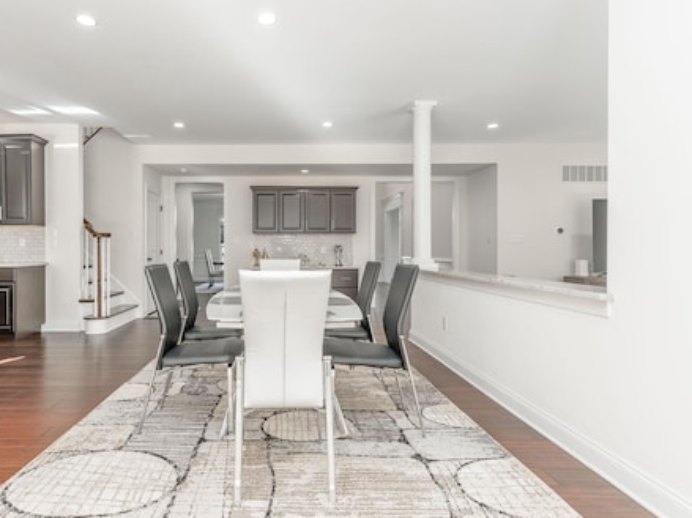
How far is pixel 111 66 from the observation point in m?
3.92

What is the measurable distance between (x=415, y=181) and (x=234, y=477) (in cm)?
370

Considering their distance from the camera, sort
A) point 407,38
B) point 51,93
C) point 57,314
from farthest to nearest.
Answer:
point 57,314
point 51,93
point 407,38

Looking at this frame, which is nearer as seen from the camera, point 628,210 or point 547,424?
point 628,210

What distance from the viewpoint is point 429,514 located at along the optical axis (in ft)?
6.43

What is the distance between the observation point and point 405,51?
3843 millimetres

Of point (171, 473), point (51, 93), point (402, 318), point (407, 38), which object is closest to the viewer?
point (171, 473)

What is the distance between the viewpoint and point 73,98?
4742 millimetres

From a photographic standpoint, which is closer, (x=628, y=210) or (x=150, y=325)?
(x=628, y=210)

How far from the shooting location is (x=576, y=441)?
261 cm

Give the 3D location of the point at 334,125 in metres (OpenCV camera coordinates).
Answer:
(-0.15, -1.58, 6.05)

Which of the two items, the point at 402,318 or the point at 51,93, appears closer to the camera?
the point at 402,318

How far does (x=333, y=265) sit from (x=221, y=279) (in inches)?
223

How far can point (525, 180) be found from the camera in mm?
7761

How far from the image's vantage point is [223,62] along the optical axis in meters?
3.91

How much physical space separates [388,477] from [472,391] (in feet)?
5.18

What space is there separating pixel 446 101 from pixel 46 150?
15.2ft

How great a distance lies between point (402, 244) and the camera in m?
10.2

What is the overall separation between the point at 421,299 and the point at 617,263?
2.95 meters

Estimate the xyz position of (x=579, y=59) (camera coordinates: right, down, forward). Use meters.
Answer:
(1.77, -1.54, 4.18)

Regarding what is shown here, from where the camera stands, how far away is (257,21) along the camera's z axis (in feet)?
10.6

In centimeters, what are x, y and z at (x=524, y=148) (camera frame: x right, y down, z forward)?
(251, -159, 769)

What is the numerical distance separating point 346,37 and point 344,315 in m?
2.03
